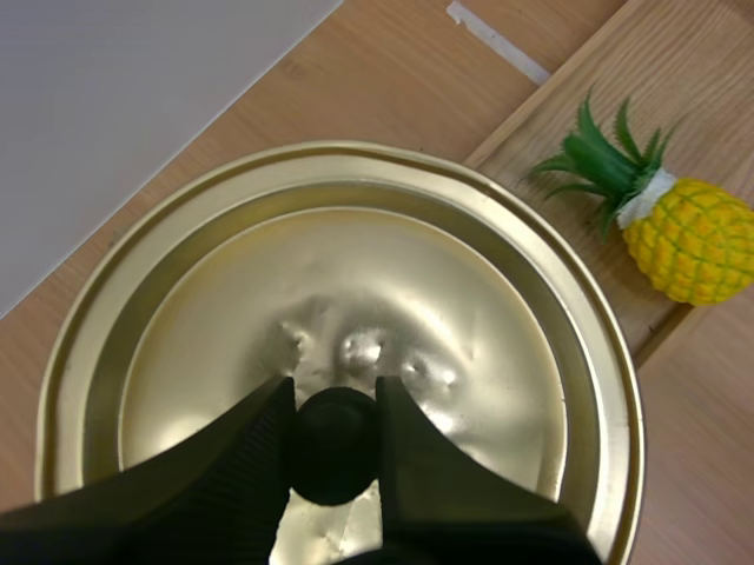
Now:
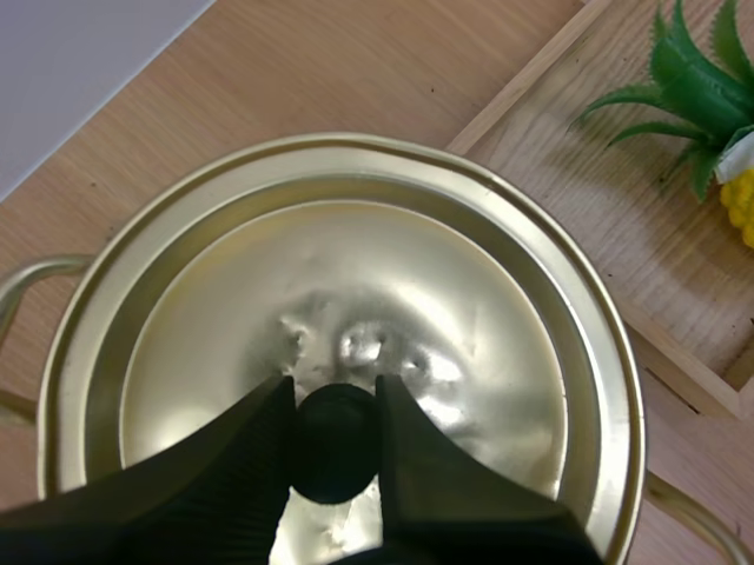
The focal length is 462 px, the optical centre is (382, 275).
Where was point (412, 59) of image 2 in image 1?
[408, 125]
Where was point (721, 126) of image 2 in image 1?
[617, 190]
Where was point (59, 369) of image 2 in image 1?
moved
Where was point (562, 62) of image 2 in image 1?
[518, 132]
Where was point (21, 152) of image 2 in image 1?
[115, 188]
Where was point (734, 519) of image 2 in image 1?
hidden
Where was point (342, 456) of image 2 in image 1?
moved
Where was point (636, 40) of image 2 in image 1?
[574, 117]
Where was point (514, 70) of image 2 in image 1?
[483, 135]
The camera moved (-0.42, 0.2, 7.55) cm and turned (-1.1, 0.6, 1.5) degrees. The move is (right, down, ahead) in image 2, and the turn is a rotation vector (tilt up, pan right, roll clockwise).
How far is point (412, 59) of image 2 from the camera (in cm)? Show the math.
Same point in image 1: (408, 125)
Lens distortion: small
Without the rotation = (408, 125) rotated by (1.1, -0.6, -1.5) degrees = (399, 115)
Parallax in y = 115 − 59 = 56 px
Pixels from centre = 115 − 275 = -160 px
Depth = (focal length × move down − pixels from centre × move ahead) / parallax = (462 × 0.2 − (-160) × 7.55) / 56 = (92.4 − (-1208)) / 56 = 1300.4 / 56 = 23.2 cm
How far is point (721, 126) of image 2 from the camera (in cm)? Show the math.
Same point in image 1: (617, 190)
Lens distortion: small
Without the rotation = (617, 190) rotated by (1.1, -0.6, -1.5) degrees = (609, 175)
Parallax in x = 609 − 721 = -112 px
Pixels from centre = 609 − 382 = 227 px
Depth = (focal length × move right − pixels from centre × move ahead) / parallax = (462 × (-0.42) − 227 × 7.55) / (-112) = (-194.04 − 1713.85) / (-112) = -1907.89 / (-112) = 17.0 cm
